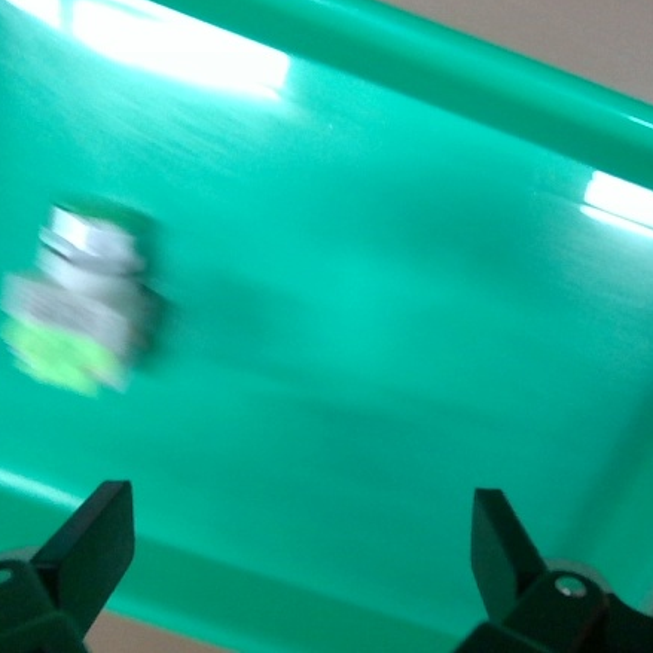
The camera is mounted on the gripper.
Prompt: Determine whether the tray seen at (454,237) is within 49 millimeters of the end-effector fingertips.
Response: No

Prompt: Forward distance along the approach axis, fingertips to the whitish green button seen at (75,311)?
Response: Approximately 3.5 centimeters.

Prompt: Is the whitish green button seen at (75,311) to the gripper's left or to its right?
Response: Left, judging by the image.

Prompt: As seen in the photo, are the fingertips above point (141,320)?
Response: No.

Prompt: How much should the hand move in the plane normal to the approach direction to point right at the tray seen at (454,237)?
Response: Shift 5.2 centimeters right and 8.2 centimeters up.

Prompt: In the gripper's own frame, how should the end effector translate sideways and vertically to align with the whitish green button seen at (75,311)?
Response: Go 7.9 centimeters left and 5.6 centimeters up.

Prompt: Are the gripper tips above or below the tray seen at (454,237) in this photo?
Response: In the photo, the gripper tips are below the tray seen at (454,237).

